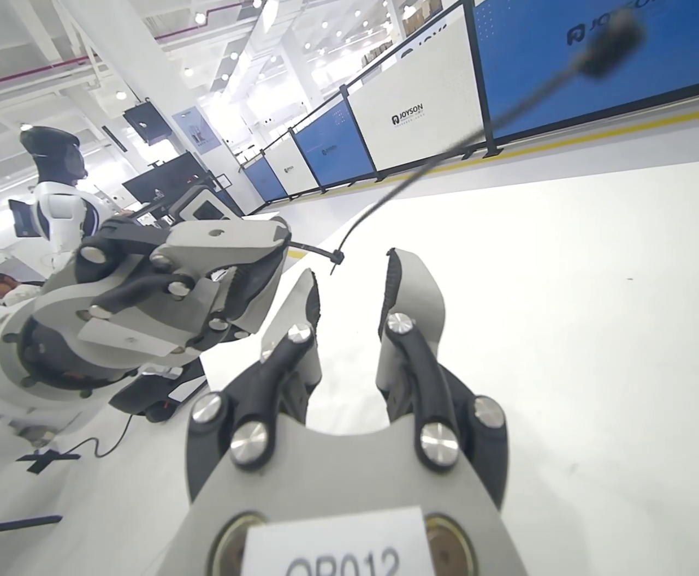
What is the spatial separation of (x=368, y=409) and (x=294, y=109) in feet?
23.63

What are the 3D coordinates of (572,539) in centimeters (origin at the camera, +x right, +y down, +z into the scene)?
(11.8, 14.4, 13.1)

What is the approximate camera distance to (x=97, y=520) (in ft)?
3.86

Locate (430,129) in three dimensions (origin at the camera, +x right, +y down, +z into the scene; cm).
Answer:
(71.5, -137.5, 232.1)

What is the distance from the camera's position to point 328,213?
9.382ft

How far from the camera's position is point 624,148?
136.1 cm

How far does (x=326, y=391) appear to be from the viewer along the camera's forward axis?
0.924 ft

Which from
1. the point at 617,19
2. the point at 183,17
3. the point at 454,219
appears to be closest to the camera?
the point at 454,219

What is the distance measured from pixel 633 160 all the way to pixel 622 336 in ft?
5.76

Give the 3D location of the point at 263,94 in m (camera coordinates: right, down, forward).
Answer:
(-2.109, -4.174, 5.648)

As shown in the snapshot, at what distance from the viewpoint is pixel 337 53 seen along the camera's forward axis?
17.141ft

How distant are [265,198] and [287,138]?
1855 mm

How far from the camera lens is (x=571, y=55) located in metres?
1.52

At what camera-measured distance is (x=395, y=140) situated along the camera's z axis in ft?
8.55

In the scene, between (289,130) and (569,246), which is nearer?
(569,246)

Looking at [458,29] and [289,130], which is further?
[289,130]

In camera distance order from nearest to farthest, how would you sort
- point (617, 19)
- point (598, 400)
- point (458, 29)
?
point (598, 400)
point (617, 19)
point (458, 29)

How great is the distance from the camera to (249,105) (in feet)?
18.50

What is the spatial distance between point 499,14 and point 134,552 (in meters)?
3.42

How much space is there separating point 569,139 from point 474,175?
23.35 inches

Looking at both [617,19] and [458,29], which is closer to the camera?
[617,19]

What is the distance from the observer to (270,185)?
464.6 centimetres

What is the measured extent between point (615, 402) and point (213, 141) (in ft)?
19.52
